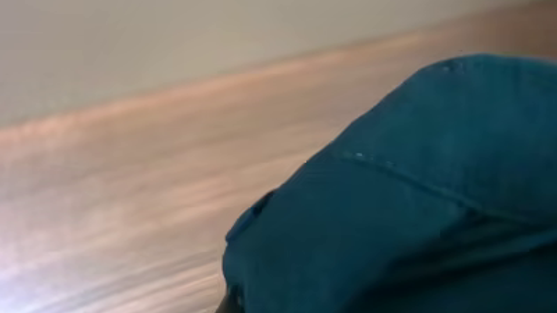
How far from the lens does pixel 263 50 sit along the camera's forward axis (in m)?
0.563

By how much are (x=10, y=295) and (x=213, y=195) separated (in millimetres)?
222

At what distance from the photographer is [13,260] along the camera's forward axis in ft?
1.465

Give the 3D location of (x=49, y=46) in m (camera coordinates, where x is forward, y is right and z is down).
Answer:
(0.437, -0.228, -0.109)

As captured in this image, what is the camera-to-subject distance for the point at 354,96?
0.576 metres

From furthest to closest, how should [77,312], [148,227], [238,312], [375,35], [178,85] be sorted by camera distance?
1. [375,35]
2. [178,85]
3. [148,227]
4. [77,312]
5. [238,312]

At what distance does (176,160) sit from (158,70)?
4.34 inches

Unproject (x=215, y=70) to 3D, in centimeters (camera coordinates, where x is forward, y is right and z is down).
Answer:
(56.4, -8.0, -10.8)

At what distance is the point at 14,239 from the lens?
1.501 ft

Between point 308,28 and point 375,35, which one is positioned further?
point 375,35

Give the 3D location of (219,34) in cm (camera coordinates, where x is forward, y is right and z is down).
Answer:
(50.6, -6.7, -13.9)

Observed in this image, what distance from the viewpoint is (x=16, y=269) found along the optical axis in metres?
0.443

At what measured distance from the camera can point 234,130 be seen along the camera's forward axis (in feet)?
1.769

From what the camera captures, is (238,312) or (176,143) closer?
(238,312)

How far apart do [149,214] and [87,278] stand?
3.44 inches

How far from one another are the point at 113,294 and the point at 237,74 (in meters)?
0.300

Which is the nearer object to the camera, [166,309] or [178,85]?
[166,309]

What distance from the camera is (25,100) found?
19.42 inches

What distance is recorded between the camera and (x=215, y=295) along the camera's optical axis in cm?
44.5

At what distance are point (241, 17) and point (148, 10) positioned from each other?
105 millimetres

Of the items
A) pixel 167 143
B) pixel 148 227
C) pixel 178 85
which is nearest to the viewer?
pixel 148 227

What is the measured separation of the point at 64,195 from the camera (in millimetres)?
484

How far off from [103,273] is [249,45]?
30.4cm
